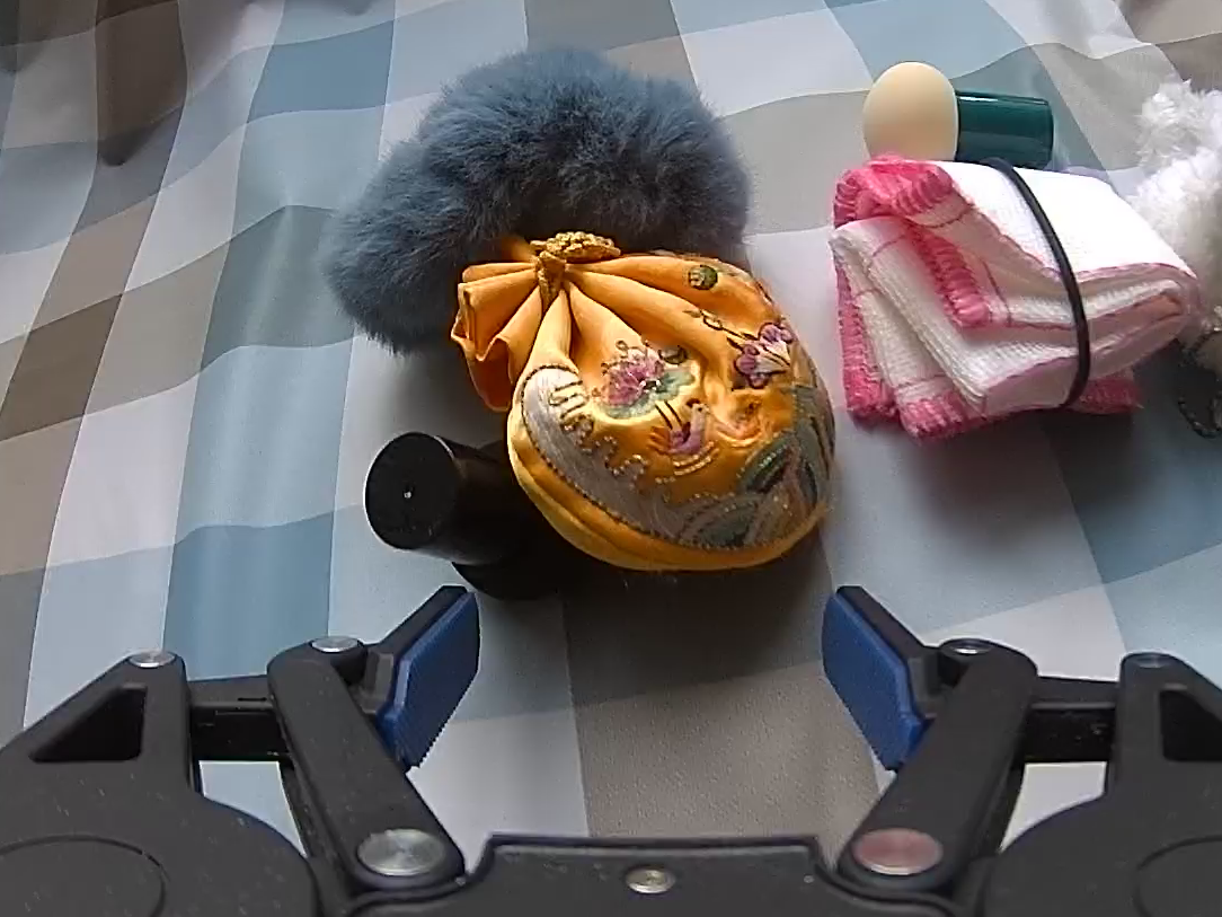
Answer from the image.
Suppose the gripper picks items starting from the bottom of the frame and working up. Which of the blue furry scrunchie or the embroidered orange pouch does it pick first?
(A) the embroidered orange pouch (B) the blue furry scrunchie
A
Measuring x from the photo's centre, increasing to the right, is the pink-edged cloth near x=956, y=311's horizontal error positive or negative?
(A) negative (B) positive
B
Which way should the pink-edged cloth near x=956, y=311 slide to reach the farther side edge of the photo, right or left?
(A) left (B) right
A
